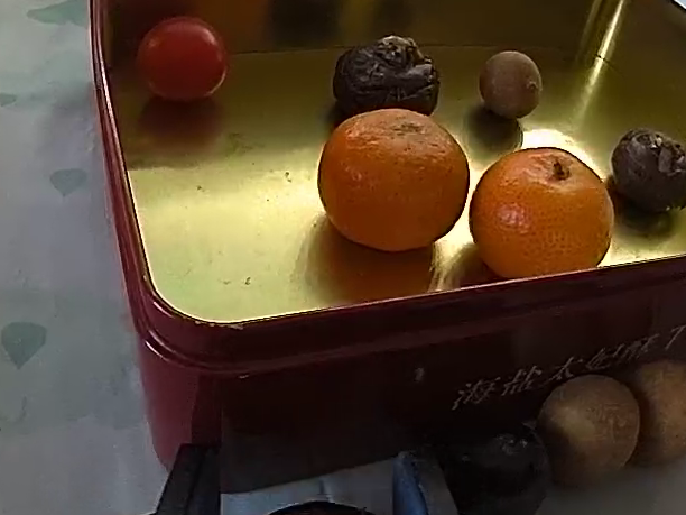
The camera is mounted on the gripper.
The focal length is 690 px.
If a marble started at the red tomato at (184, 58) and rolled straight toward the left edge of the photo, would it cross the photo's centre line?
no
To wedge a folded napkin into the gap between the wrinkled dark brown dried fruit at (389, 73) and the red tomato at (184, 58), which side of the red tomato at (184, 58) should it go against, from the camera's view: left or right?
right
